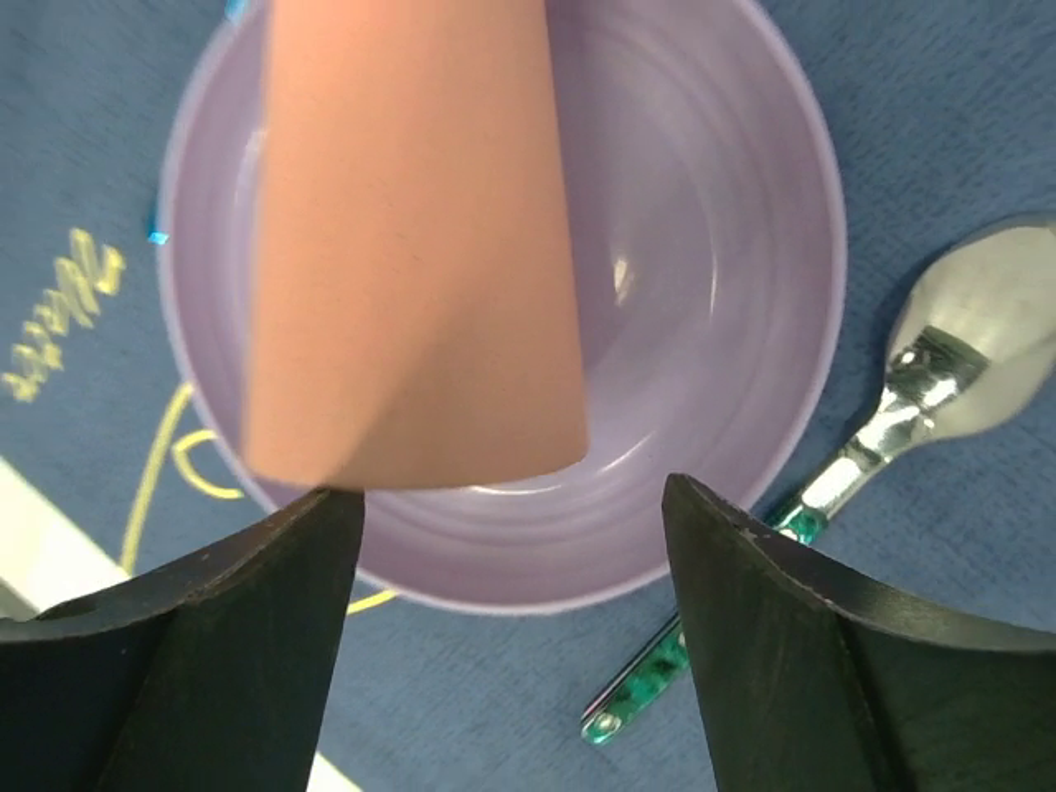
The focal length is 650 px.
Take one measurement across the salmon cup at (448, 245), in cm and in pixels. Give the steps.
Actual size ≈ 7.0 cm
Edge pixels: (258, 245), (570, 245)
Apparent size = 570 - 258 = 312 px
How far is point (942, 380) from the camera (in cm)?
17.1
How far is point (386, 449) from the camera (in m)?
0.130
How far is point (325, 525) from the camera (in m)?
0.122
